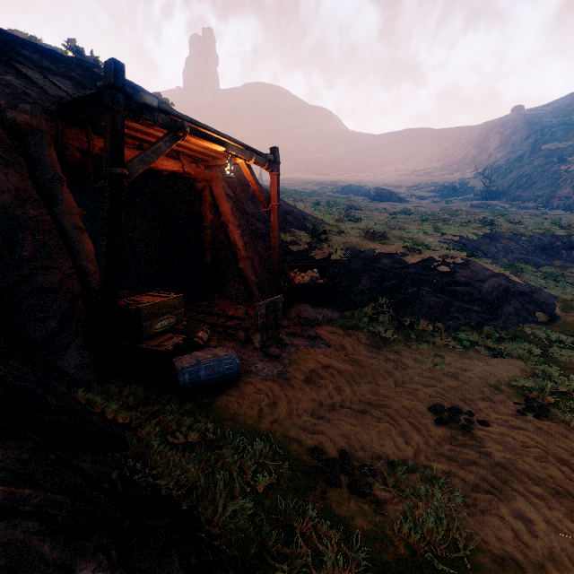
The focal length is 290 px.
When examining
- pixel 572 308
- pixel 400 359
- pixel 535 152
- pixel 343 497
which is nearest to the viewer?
pixel 343 497

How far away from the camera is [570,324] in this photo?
946cm

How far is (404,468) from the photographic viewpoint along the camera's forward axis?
3.44m

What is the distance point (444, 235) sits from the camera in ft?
63.2

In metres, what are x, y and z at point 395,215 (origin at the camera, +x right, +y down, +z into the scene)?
(10.85, -7.10, 28.58)

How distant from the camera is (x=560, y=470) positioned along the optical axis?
142 inches

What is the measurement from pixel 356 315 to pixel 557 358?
4905 mm

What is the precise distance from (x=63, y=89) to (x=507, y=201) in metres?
60.1

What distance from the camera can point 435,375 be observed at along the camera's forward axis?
600cm

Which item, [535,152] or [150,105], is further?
[535,152]

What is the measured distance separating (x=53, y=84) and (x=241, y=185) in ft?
21.3

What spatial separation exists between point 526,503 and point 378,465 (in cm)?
158

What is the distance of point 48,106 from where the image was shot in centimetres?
564

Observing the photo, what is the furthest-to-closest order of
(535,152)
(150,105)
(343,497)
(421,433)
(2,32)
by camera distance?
(535,152) > (2,32) > (150,105) > (421,433) > (343,497)

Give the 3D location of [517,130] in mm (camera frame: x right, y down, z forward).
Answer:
(53009, -35922, 65875)

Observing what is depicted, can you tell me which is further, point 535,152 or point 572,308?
point 535,152

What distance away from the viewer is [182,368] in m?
4.41

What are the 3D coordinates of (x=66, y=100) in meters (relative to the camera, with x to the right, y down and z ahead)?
(-3.90, -3.29, 5.08)

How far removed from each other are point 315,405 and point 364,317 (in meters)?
4.59

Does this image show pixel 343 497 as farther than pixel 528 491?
No

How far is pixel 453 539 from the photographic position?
274cm

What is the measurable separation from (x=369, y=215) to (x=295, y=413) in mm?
28866

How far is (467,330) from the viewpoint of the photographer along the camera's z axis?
27.7 ft
